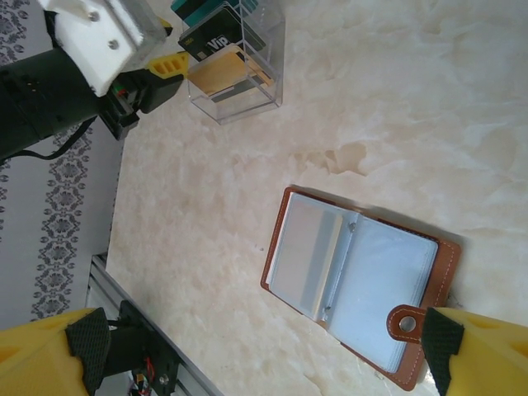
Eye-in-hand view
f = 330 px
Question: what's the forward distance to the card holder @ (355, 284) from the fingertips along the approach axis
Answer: about 12.2 centimetres

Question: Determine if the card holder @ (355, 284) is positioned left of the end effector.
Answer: no

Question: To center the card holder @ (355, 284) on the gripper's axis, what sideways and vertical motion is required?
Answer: 6.9 centimetres right, 8.9 centimetres down

